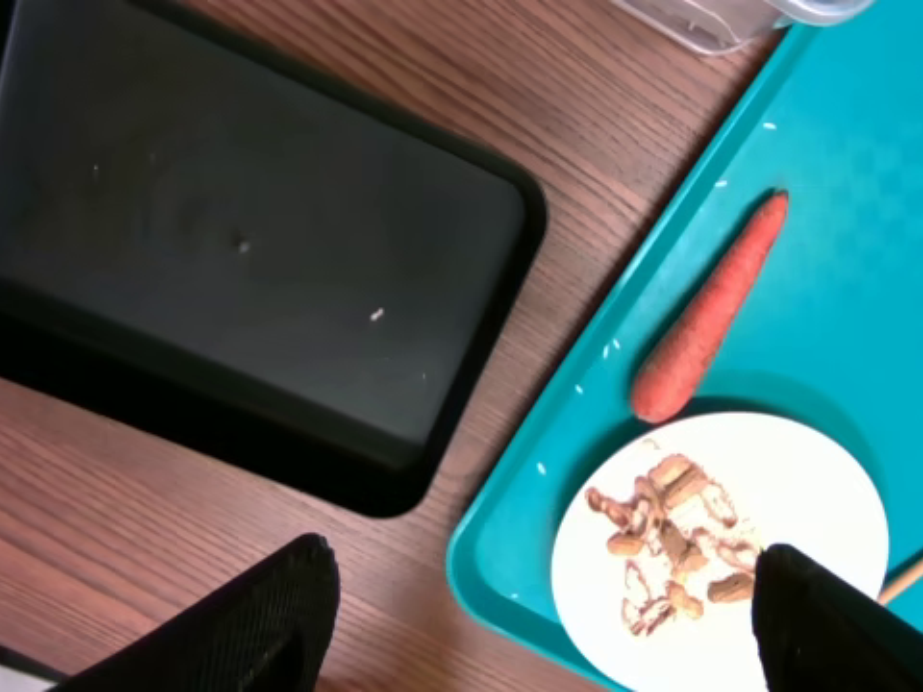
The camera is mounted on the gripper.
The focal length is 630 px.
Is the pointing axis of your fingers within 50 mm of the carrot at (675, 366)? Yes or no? No.
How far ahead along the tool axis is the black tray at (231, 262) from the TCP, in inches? About 9.0 in.
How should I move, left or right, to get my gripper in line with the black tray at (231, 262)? Left, as far as I can tell.
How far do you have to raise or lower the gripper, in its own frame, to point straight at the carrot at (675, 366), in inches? The TCP, moving up or down in the end effector's frame to center on the carrot at (675, 366), needs to go 2.8 in down.
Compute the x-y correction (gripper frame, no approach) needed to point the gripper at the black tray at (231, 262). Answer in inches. It's 6.2 in left and 1.0 in down in the gripper's frame.
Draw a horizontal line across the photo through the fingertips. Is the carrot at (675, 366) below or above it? In the photo, the carrot at (675, 366) is above the fingertips.
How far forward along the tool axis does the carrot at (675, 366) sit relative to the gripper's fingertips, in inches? 7.9 in forward.
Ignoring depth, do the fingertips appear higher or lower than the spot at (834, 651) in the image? The fingertips are higher in the image.
